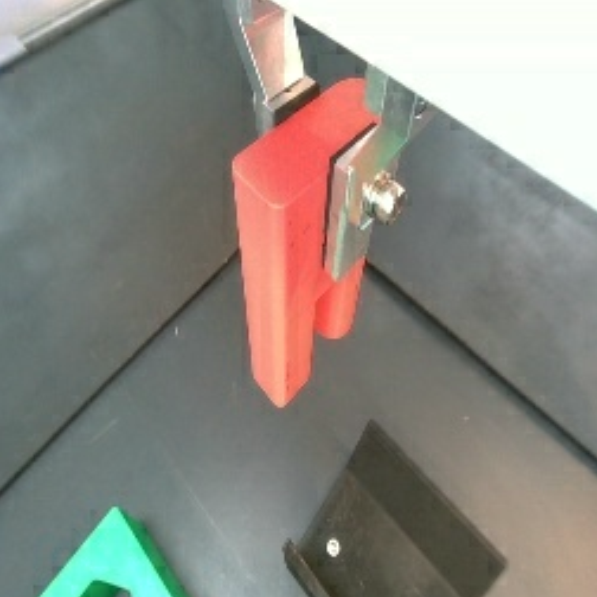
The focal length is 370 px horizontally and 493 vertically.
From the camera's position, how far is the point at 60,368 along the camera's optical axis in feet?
1.083

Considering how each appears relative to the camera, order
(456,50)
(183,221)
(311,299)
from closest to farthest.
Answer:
1. (456,50)
2. (311,299)
3. (183,221)

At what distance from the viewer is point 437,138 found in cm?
36.7

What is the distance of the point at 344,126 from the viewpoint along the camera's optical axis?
0.131 meters

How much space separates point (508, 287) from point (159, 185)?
0.343 m

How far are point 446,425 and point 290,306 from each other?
0.834ft

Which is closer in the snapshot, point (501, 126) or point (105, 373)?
point (501, 126)

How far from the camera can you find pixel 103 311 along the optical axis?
34.8 cm

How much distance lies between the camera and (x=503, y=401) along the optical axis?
34.9 centimetres

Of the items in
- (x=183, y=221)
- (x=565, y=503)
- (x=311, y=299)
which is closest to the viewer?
(x=311, y=299)

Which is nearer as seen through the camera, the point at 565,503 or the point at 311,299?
the point at 311,299

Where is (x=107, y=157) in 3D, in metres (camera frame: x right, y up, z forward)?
(-0.178, 0.099, 0.342)

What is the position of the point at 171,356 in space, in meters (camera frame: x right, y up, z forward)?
(-0.128, -0.044, 0.371)

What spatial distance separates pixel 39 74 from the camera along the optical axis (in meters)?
0.311

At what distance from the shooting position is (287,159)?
0.399 ft

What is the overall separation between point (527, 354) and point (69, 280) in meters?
0.420

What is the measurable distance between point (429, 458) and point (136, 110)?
1.198ft

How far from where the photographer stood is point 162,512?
0.308 metres

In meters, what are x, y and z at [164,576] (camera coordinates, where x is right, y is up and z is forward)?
(-0.095, -0.149, 0.259)

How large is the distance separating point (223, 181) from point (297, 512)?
26.5 centimetres

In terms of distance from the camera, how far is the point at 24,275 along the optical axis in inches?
12.27

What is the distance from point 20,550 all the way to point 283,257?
1.072 feet

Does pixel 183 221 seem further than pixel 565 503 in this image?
Yes
